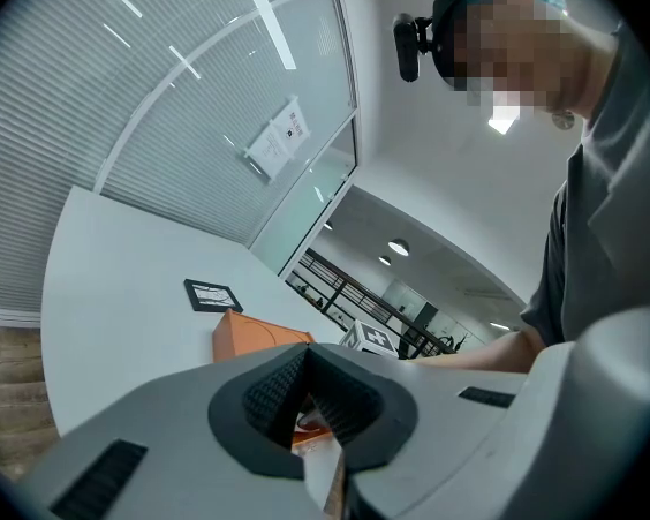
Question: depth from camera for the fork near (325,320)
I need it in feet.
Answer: fork not found

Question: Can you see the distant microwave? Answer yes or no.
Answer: no

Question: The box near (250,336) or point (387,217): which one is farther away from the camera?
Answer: point (387,217)

